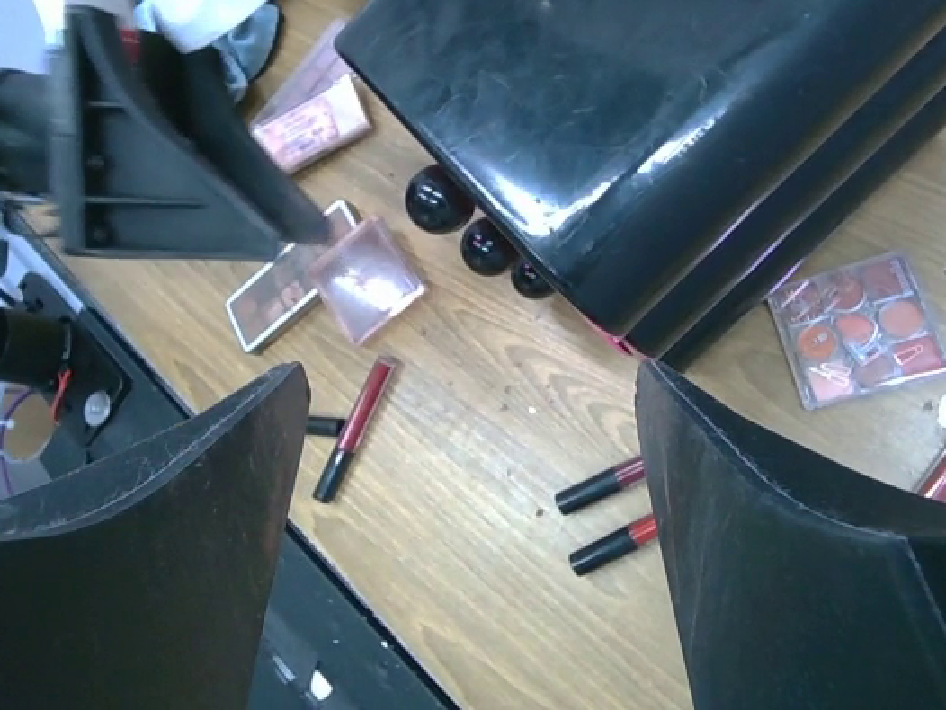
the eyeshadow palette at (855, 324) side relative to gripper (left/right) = right
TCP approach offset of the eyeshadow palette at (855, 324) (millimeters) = 131
